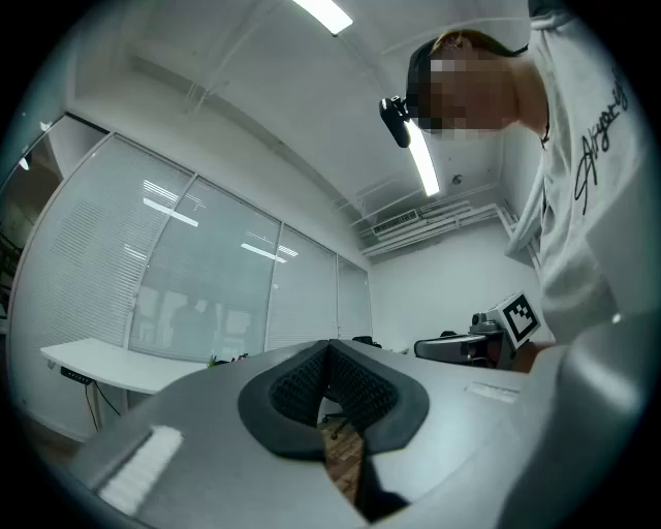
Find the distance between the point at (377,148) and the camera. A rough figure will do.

2.0 meters.

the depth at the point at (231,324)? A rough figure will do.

1.1 meters.

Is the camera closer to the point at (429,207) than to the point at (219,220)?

No.

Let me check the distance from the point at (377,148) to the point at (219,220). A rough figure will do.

2.3 meters.

